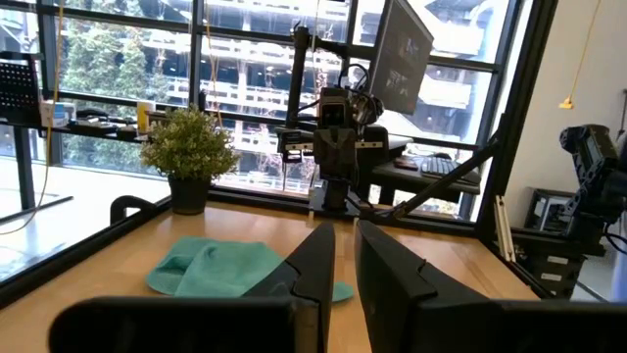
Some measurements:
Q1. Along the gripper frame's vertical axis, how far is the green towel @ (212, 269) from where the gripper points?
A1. You need 0.209 metres down.

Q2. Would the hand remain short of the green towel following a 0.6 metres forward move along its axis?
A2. No

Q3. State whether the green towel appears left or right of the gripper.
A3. Should be left.

